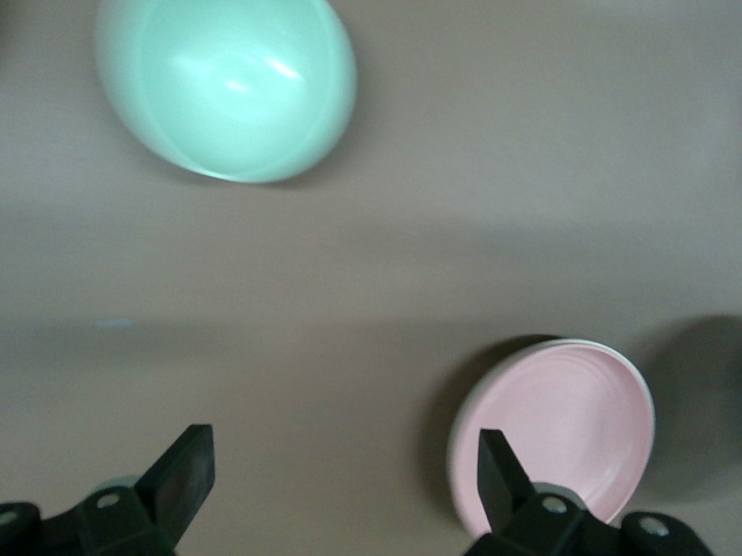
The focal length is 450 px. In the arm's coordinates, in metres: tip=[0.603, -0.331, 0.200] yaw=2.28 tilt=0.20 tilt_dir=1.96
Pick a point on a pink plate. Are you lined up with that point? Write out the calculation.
Pink plate: pixel (568, 400)
Going straight down, the gripper lands at: (315, 325)
Gap right in the image ≈ 0.217 m
Gap up in the image ≈ -0.077 m
Image right, in the arm's axes = (cos(yaw), sin(yaw)) = (cos(2.28), sin(2.28)) = (-0.651, 0.759)
Image up, in the arm's axes = (-sin(yaw), cos(yaw)) = (-0.759, -0.651)
Move = gap right · image right + gap up · image up = 0.217 · (-0.651, 0.759) + (-0.077) · (-0.759, -0.651) = (-0.083, 0.215) m
New position = tip + move = (0.603, -0.331) + (-0.083, 0.215) = (0.520, -0.116) m
Distance to move = √((-0.083)² + 0.215²) = 0.230 m
Lined up (within 0.02 m)? 0.230 ≥ 0.02, so no
